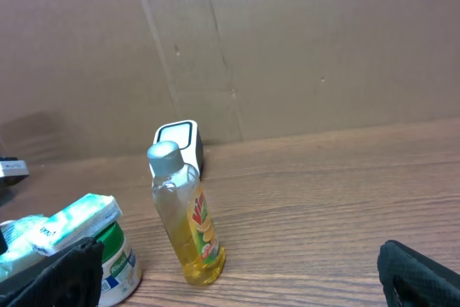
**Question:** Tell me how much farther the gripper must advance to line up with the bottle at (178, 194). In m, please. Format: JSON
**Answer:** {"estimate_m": 0.150}

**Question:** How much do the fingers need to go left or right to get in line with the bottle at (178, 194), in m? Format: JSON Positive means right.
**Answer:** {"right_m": -0.066}

